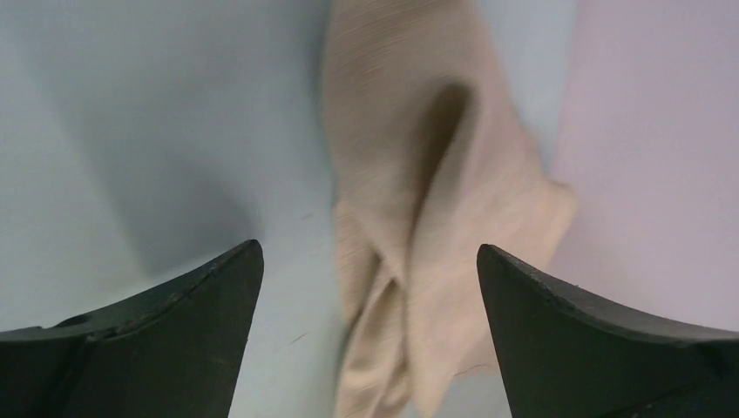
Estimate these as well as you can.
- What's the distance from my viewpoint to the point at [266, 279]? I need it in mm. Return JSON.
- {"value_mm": 166}
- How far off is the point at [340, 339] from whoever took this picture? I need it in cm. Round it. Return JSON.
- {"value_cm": 22}
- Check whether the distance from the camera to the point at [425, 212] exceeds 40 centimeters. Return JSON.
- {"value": false}
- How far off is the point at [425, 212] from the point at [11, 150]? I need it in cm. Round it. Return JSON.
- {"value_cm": 14}
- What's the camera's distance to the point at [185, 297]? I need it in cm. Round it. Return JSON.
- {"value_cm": 9}
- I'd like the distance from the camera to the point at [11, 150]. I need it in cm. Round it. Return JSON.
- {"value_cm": 9}
